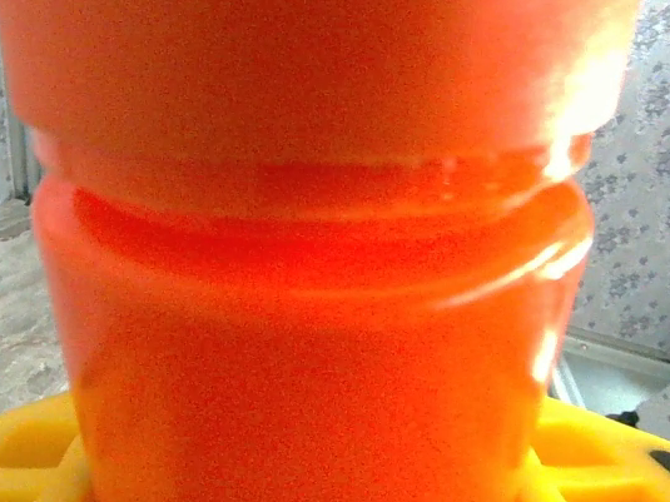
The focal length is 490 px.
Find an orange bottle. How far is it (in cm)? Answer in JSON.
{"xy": [313, 124], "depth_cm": 4.2}
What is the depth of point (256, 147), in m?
0.043
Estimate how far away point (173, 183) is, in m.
0.046
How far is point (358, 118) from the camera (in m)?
0.042
